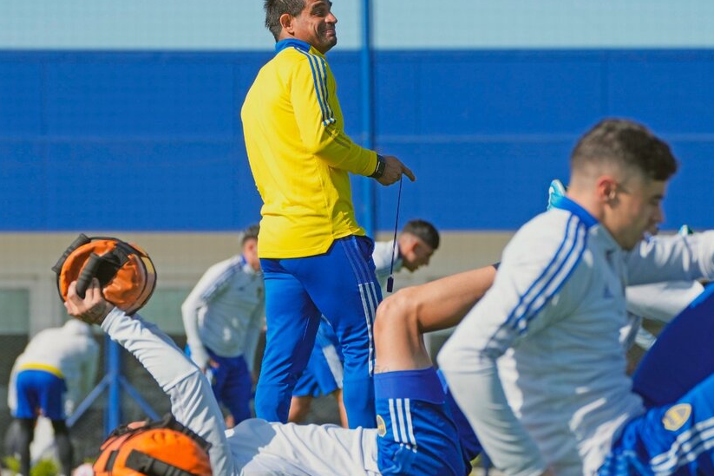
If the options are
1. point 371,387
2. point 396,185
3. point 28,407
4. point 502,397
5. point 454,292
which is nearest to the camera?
point 502,397

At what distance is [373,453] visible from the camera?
303 inches

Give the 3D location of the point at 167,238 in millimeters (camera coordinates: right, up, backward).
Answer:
(-1609, -7, -21825)

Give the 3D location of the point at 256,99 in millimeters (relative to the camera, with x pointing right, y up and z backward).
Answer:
(-421, 580, -10724)

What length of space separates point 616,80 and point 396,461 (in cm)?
1630

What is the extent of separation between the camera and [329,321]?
10321mm

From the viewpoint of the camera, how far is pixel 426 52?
2234 centimetres

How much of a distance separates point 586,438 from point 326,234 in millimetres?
3971

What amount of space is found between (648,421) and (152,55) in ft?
53.2

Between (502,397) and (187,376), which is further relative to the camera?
(187,376)

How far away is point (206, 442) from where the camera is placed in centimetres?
735

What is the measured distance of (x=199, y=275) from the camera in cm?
2193

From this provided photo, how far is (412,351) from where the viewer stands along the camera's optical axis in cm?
712

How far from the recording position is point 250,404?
19.0 meters

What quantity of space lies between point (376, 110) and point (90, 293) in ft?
36.6

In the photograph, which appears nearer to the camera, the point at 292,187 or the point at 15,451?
the point at 292,187

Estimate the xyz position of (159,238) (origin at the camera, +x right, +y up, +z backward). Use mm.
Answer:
(-1684, -7, -21842)

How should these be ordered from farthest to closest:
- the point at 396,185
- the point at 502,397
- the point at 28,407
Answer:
the point at 396,185, the point at 28,407, the point at 502,397

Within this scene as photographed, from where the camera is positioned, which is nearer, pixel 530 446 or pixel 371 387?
pixel 530 446

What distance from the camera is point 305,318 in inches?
412

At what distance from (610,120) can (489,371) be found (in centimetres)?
75

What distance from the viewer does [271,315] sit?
10471 millimetres

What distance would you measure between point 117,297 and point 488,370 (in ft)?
6.93
